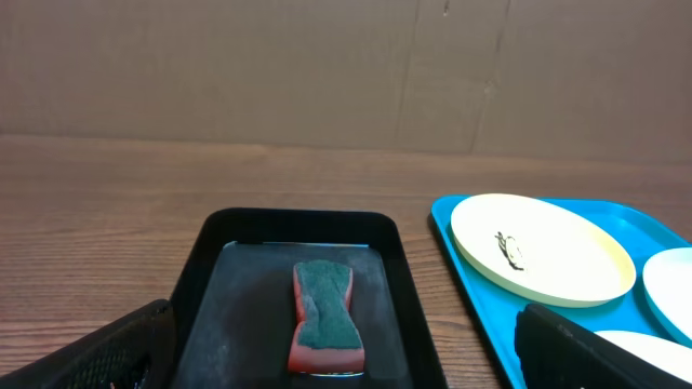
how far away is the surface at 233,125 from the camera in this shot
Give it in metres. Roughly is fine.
The depth is 0.59 m.
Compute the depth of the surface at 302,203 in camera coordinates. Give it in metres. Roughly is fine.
That's 0.45 m.
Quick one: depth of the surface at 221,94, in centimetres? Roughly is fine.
That's 56 cm.
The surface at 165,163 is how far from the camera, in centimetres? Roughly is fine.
Roughly 51 cm from the viewpoint.
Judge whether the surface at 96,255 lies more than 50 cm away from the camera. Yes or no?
No.
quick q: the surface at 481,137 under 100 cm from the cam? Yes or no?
Yes.
